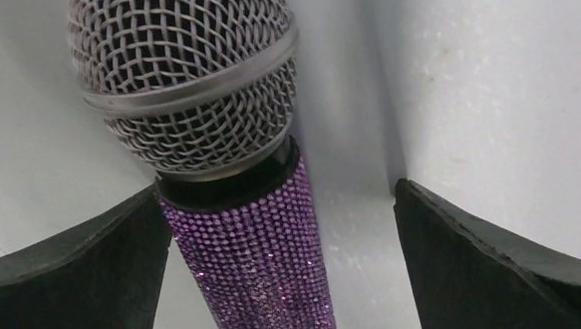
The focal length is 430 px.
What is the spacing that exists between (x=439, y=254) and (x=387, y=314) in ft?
0.29

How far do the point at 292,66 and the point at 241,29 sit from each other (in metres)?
0.02

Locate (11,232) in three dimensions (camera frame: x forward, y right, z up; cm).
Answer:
(16.5, -10.8, -2.6)

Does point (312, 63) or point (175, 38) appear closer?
point (175, 38)

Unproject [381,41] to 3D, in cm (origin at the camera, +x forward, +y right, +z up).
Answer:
(12.4, 2.6, 3.6)

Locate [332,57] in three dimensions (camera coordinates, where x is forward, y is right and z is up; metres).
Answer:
(0.126, 0.012, 0.032)

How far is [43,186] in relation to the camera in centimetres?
15.3

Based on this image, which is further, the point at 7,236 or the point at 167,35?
the point at 7,236

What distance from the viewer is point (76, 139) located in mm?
142

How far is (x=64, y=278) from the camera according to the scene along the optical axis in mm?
78

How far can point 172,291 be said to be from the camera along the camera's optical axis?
0.597 ft

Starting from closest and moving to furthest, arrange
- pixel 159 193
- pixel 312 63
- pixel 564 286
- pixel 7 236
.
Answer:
pixel 564 286 < pixel 159 193 < pixel 312 63 < pixel 7 236

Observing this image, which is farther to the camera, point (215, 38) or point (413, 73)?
point (413, 73)

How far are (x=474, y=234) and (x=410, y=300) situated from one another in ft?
0.32

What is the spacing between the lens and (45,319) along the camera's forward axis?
0.07 m

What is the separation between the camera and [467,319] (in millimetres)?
96

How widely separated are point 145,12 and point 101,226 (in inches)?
2.08

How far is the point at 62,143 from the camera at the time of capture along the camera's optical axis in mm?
143

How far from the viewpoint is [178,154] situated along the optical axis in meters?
0.09

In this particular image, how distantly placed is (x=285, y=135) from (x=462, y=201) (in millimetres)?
84

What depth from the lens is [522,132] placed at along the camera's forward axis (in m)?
0.14

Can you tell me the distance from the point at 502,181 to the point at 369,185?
0.05 metres

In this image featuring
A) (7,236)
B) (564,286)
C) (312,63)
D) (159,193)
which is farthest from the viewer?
(7,236)
